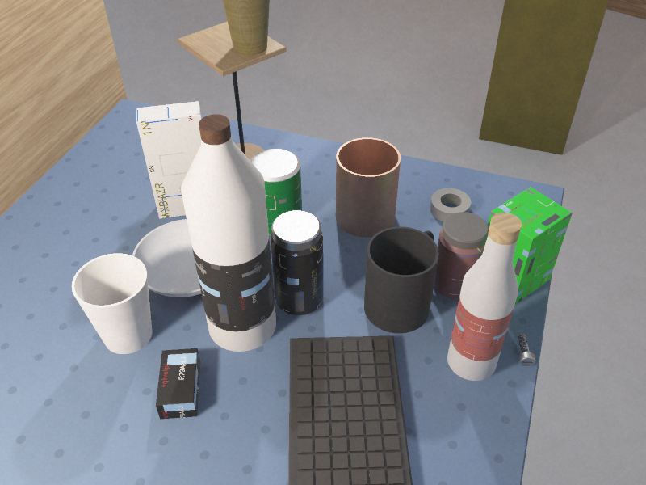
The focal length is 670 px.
Along the camera's depth axis, how much farther is the spot at pixel (360, 207) than the bottle at pixel (486, 303)?
Answer: About 0.237 m
Along the camera's depth axis, how much farther is the spot at pixel (479, 204) than the spot at pixel (281, 267)?
Answer: About 0.219 m
Along the camera's depth axis, how much farther is the spot at pixel (484, 194) than the mug at pixel (400, 293)?
Answer: About 0.251 m
Find the depth of the jar at pixel (297, 262).
Answer: About 0.804 m
Check whether the distance from the camera to the spot at pixel (187, 368) exceeds 0.37 m. Write 1 for yes and 0 for no.
Answer: 1
Is the spot at pixel (170, 175) or the spot at pixel (477, 273) the nearer one?
Answer: The spot at pixel (477, 273)
